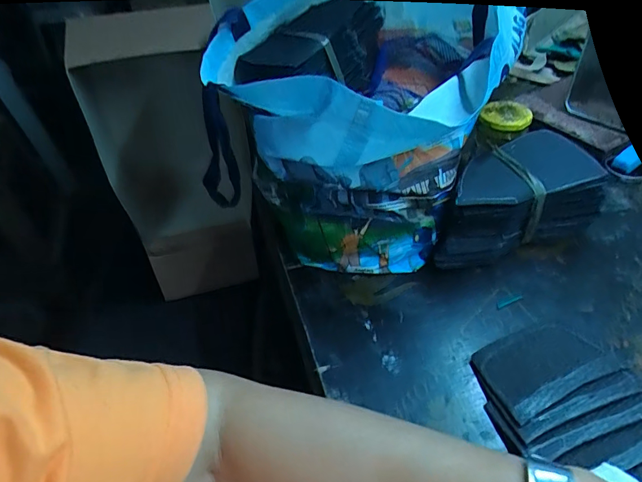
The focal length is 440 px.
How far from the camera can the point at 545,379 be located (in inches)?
13.78

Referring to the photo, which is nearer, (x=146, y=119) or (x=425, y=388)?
(x=425, y=388)

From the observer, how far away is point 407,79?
535mm

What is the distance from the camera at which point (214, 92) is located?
1.424ft

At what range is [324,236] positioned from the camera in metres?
0.46

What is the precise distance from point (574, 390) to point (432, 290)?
149 mm

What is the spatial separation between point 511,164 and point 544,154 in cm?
3.4

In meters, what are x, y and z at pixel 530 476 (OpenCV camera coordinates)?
(0.102, 0.114, 0.214)

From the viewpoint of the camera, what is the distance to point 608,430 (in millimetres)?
319

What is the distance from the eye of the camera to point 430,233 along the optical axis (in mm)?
447

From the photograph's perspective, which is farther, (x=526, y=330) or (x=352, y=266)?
(x=352, y=266)

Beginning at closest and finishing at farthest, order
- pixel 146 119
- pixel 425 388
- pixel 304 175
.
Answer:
pixel 425 388 < pixel 304 175 < pixel 146 119

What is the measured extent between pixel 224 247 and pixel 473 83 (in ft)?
1.43

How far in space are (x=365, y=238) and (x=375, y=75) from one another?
0.21 m

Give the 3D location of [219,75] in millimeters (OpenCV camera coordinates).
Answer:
(-105, -172, 455)

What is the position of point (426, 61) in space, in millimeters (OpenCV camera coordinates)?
(132, -225, 551)

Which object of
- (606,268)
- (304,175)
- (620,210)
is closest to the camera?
(304,175)

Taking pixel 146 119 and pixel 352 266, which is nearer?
pixel 352 266

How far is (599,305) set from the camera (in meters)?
0.42

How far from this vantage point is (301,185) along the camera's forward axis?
434mm

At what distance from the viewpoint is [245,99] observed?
17.85 inches

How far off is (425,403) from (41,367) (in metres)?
0.27

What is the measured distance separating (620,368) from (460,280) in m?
0.15
